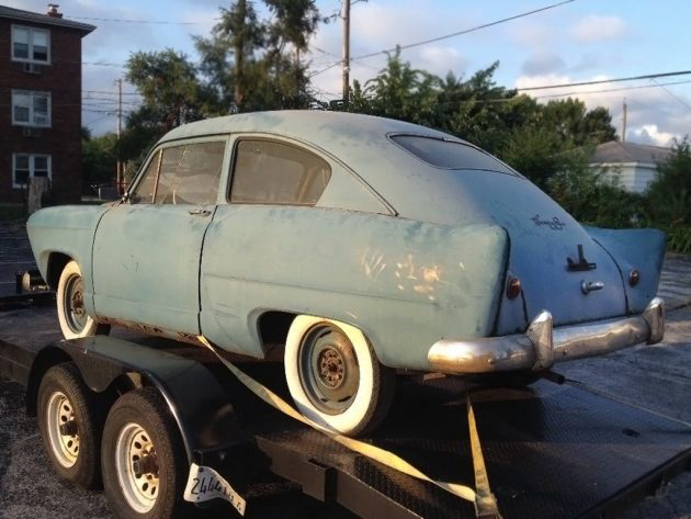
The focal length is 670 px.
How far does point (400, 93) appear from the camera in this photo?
2267 cm

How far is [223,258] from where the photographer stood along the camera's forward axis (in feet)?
11.1

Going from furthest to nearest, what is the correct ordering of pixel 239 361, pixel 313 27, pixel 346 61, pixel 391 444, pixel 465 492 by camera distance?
1. pixel 313 27
2. pixel 346 61
3. pixel 239 361
4. pixel 391 444
5. pixel 465 492

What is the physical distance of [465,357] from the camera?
2533 millimetres

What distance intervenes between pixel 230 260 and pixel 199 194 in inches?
29.1

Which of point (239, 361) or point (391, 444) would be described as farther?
point (239, 361)

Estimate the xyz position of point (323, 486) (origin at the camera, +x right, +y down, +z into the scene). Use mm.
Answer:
(-90, 910, 2682)

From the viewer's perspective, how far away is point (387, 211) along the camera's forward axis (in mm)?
2986

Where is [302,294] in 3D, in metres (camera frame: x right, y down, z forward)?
(-0.20, 0.16, 3.02)

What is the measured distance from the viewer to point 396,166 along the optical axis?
3.15 metres

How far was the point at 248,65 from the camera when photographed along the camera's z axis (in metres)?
29.6

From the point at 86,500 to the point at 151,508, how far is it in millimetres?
747

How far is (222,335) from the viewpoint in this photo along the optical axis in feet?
11.3

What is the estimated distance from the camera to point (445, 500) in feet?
8.30

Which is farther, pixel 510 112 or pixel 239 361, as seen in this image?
pixel 510 112

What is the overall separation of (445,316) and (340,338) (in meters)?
0.64

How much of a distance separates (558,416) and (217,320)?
1.92 m

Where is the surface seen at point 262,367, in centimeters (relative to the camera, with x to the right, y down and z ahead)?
(-49, 63, 395)

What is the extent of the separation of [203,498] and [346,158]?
165 cm

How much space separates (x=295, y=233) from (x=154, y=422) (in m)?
1.07

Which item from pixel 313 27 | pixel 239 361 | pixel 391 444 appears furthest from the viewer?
pixel 313 27

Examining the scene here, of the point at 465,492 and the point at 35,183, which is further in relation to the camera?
the point at 35,183

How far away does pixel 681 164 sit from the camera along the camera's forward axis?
21.5 meters
